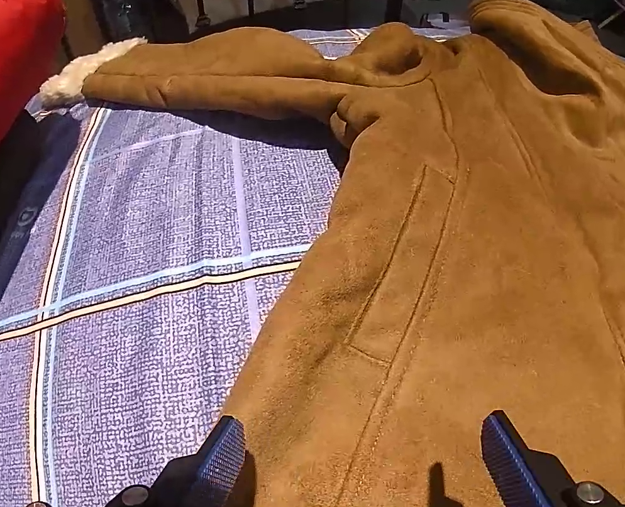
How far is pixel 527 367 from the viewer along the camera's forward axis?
159 mm

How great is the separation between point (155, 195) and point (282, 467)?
22.2cm

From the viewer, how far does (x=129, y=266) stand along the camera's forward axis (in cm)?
24.3

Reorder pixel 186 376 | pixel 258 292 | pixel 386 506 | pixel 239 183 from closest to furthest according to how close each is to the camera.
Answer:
pixel 386 506
pixel 186 376
pixel 258 292
pixel 239 183

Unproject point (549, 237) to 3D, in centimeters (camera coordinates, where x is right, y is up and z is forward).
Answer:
(14.1, 1.4, 20.2)

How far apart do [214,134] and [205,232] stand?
11.1 cm

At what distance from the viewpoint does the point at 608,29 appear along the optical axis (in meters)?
1.922

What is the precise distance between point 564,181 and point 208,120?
29.9 centimetres

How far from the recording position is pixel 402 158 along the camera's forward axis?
0.205 metres

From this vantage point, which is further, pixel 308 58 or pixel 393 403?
pixel 308 58

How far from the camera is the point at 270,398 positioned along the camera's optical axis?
0.148 m

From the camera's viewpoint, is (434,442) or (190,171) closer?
(434,442)

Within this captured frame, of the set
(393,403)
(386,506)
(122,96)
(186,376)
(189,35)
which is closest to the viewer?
(386,506)

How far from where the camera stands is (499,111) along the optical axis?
0.924 ft

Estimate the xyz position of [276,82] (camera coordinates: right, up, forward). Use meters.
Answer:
(-0.031, 0.137, 0.286)

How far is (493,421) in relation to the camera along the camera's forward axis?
0.095 meters

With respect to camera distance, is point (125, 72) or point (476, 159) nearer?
point (476, 159)

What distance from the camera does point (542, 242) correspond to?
199 mm

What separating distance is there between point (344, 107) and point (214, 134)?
123 mm

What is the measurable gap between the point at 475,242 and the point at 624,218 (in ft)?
0.468

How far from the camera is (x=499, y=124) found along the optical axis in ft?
0.877

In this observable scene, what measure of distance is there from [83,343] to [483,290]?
23.6 centimetres

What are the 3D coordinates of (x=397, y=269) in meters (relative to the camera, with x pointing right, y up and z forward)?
(0.040, -0.007, 0.181)
